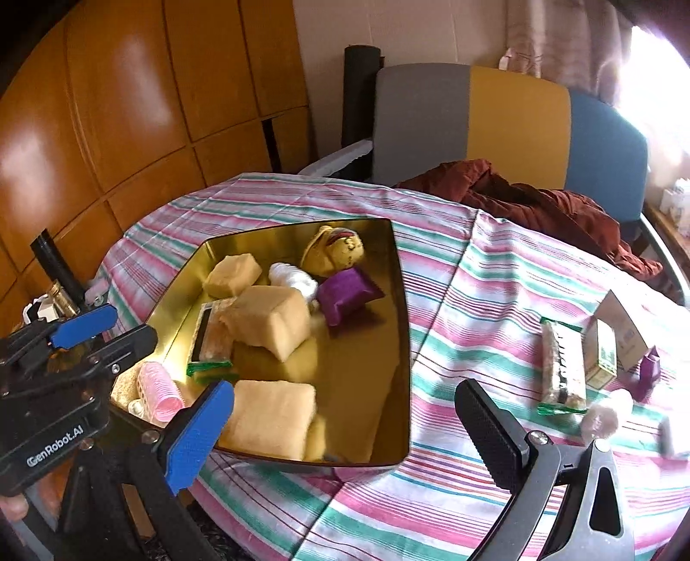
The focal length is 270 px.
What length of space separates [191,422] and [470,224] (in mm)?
434

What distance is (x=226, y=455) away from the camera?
0.16m

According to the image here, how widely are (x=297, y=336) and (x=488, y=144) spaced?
0.91 metres

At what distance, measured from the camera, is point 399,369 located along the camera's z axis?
22.9 centimetres

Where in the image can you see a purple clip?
(649, 370)

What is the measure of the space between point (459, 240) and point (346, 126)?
0.96 m

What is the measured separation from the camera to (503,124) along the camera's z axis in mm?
620

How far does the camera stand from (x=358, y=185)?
0.53 m

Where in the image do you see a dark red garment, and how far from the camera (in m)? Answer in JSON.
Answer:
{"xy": [538, 202], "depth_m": 0.424}

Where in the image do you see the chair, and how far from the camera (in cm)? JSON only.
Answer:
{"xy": [512, 116], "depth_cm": 58.3}

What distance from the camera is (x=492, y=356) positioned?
0.713 ft

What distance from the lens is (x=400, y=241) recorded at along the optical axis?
365mm

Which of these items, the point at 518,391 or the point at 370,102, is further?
the point at 370,102

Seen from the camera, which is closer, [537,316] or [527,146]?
[537,316]

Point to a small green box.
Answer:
(601, 353)

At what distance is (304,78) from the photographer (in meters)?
1.05

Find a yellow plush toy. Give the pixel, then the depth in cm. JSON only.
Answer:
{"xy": [339, 250], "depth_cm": 28.9}

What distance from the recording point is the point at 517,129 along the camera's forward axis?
599 mm

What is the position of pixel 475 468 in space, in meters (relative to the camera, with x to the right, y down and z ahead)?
(0.099, 0.125, 0.154)

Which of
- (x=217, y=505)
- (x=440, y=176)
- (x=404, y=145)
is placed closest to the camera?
(x=217, y=505)

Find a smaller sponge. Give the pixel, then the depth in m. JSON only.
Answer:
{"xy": [230, 274], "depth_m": 0.310}

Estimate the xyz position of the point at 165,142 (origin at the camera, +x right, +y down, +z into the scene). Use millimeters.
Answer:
(-622, -560, 647)

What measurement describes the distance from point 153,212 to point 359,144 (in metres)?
0.79
